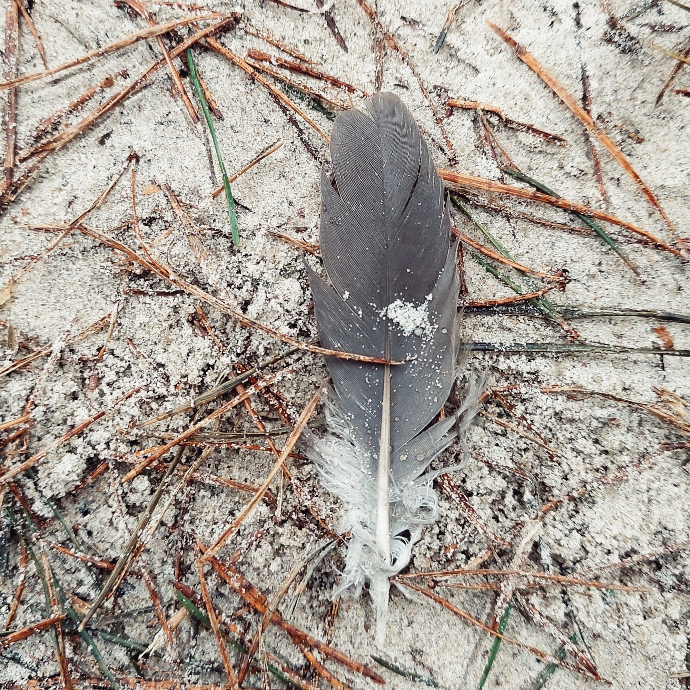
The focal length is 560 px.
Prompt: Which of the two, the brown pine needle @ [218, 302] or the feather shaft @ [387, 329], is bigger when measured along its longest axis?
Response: the feather shaft

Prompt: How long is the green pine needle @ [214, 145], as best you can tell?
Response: 3.8 centimetres

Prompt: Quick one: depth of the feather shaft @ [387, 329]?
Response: 9.9 centimetres

